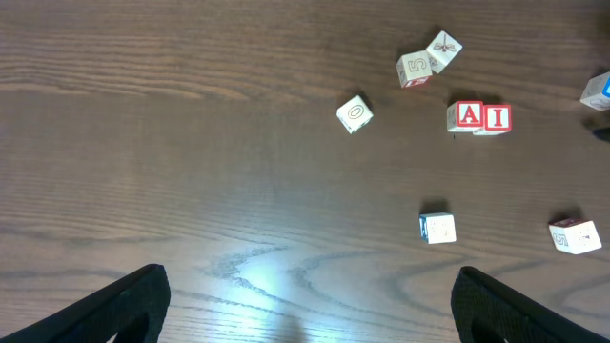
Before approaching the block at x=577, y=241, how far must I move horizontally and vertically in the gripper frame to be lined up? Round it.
Right: 12 in, then down: 6 in

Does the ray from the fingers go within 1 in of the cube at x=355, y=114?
No

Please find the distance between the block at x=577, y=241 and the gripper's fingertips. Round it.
15 in

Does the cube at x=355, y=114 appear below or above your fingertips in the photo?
Above

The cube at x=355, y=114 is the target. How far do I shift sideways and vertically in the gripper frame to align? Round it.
Right: 2 in, then down: 1 in

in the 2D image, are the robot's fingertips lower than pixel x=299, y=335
No

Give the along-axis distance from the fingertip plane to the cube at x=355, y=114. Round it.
11 in

